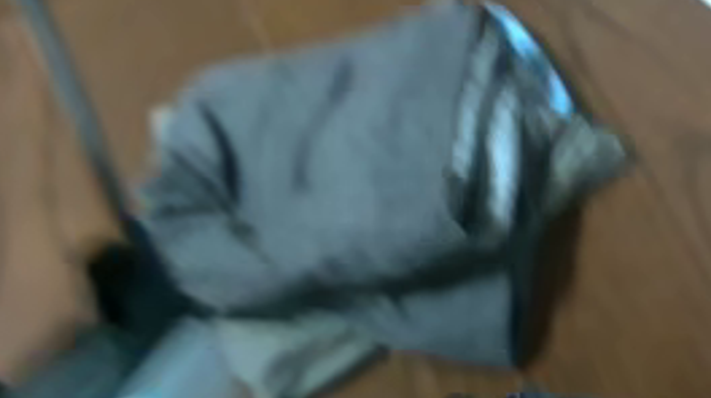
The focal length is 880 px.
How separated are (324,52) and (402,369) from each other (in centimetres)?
25.8

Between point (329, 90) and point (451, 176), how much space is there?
0.145 m

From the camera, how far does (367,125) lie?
57.0 cm

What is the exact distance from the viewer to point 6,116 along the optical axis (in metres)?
0.830

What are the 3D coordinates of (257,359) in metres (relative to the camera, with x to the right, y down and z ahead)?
(-0.055, 0.094, 0.538)

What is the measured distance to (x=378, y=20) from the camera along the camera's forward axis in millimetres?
787

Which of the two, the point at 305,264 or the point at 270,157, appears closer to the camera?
the point at 305,264

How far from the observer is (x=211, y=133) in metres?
0.635

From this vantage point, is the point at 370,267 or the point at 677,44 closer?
the point at 370,267

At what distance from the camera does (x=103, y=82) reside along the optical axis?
0.827m

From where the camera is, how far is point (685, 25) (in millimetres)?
676

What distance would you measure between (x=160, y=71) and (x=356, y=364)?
1.287 ft

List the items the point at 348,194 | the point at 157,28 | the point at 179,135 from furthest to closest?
the point at 157,28
the point at 179,135
the point at 348,194

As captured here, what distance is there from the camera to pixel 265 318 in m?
0.550

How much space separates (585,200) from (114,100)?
1.424ft

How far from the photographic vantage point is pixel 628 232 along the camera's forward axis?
56.0 cm

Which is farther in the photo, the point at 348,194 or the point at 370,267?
the point at 348,194

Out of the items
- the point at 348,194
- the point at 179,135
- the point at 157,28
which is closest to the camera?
the point at 348,194

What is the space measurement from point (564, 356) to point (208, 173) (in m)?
0.261

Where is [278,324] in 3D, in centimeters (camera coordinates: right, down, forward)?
(-4.4, 7.5, 54.7)

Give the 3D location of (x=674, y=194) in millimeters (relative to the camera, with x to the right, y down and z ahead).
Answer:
(216, -2, 569)

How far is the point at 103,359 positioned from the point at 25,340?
41.9cm

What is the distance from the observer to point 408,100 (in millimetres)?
568
